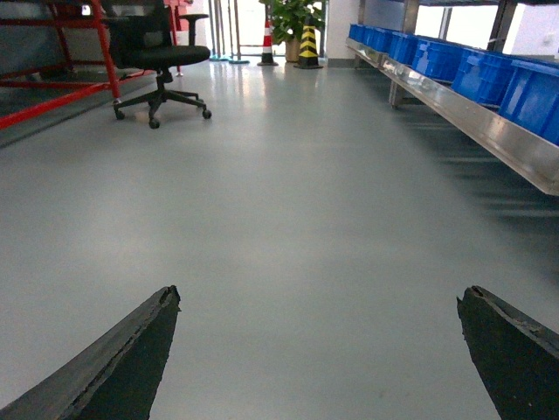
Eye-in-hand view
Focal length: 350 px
Question: farther from camera: point (543, 112) or point (466, 83)?
Answer: point (466, 83)

Question: At what distance from the camera does point (487, 144) appear (mm)? Number only.
Answer: 1085

Question: Which is farther out, point (512, 407) or the long steel bench located at (472, 115)?
Answer: long steel bench located at (472, 115)

Question: In this picture, how far from the camera is point (500, 332) (mm)? Number only.
Answer: 84

Question: Judging from the image, how far is point (496, 369) from the long steel bench located at (472, 115) (mm)? Number only.
Answer: 1313

Question: Could you estimate how far point (496, 369) is from the camera (mm)? Number only.
Answer: 86

